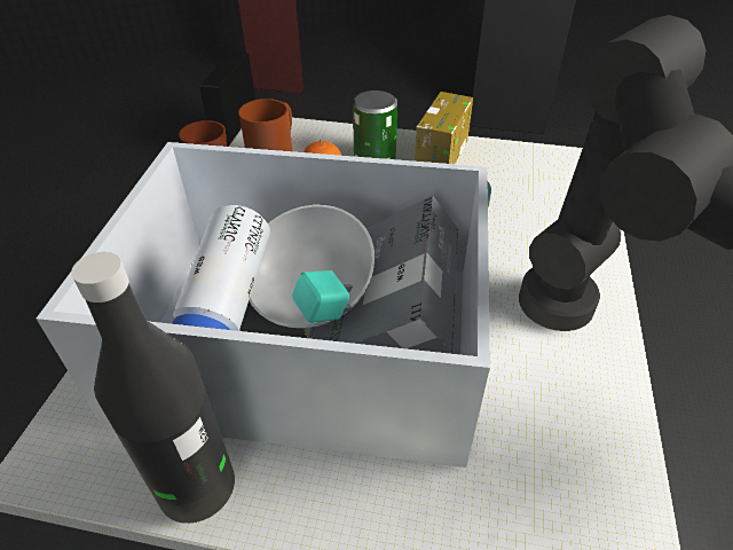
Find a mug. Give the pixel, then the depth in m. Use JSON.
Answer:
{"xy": [266, 131], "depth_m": 0.914}

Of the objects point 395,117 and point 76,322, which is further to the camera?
point 395,117

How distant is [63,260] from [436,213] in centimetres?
143.8

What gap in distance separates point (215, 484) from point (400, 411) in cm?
18.3

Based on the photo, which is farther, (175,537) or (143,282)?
(143,282)

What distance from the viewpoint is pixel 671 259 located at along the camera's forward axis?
170.9 cm

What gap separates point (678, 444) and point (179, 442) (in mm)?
1199

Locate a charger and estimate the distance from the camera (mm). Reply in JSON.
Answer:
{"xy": [321, 296], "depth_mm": 559}

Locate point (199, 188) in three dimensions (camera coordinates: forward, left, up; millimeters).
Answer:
(758, 220, 114)

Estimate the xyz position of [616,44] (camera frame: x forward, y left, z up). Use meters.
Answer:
(0.488, -0.215, 0.199)

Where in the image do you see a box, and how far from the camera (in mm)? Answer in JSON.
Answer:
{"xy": [443, 130], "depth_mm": 910}

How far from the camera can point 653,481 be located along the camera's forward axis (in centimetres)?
57.6

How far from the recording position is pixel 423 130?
919 mm

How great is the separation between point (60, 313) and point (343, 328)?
0.269 metres

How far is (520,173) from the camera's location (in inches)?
38.29

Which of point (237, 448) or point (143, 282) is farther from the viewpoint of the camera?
point (143, 282)

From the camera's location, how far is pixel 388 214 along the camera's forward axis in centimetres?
74.3

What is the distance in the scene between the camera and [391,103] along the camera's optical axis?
0.923 m

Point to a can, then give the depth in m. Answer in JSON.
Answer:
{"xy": [375, 125], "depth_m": 0.924}

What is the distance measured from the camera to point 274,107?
3.166 ft

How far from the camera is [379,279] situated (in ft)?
2.087
